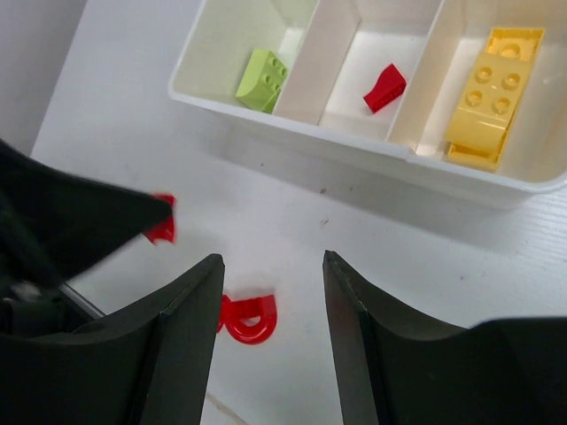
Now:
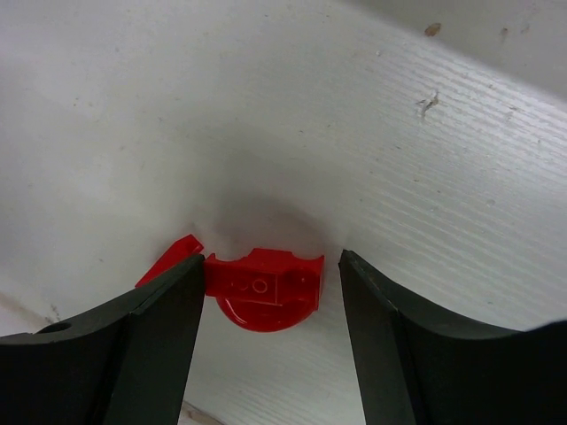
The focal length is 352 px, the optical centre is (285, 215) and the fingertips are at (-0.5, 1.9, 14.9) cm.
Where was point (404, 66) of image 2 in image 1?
[311, 206]
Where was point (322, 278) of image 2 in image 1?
[276, 306]
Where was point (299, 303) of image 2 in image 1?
[269, 320]
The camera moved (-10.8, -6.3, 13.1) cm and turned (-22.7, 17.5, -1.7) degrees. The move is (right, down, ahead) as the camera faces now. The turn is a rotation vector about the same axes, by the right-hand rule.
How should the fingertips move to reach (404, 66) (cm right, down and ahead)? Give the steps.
Same point in image 1: (311, 206)
Lens distortion: small
With the camera's turn undone = (311, 206) rotated by (22.7, -17.5, 1.7) degrees = (200, 53)
Shift in x = 200 - 404 = -204 px
Pixels from centre = 200 - 285 = -85 px
Depth = (focal length * move right - pixels from centre * move ahead) / shift = (352 * (-10.8) - (-85) * 13.1) / (-204) = (-3801.6 - (-1113.5)) / (-204) = -2688.1 / (-204) = 13.2 cm
Right of the camera = (x - centre x) * depth / focal length = (404 - 285) * 13.2 / 352 = 4.5 cm
Down from the camera = (y - centre y) * depth / focal length = (66 - 215) * 13.2 / 352 = -5.6 cm
Offset = (right, down, depth) - fingertips = (4.5, -5.6, 13.2) - (-0.5, 1.9, 14.9) = (5.0, -7.5, -1.7) cm
Between the fingers? no
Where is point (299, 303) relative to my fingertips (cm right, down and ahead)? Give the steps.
Same point in image 1: (269, 320)
Lens distortion: small
With the camera's turn undone = (269, 320) rotated by (22.7, -17.5, 1.7) degrees = (156, 176)
Shift in x = 156 - 299 = -143 px
Pixels from centre = 156 - 285 = -129 px
Depth = (focal length * move right - pixels from centre * move ahead) / shift = (352 * (-10.8) - (-129) * 13.1) / (-143) = (-3801.6 - (-1689.9)) / (-143) = -2111.7 / (-143) = 14.8 cm
Right of the camera = (x - centre x) * depth / focal length = (299 - 285) * 14.8 / 352 = 0.6 cm
Down from the camera = (y - centre y) * depth / focal length = (303 - 215) * 14.8 / 352 = 3.7 cm
Offset = (right, down, depth) - fingertips = (0.6, 3.7, 14.8) - (-0.5, 1.9, 14.9) = (1.1, 1.8, -0.1) cm
Between the fingers? maybe
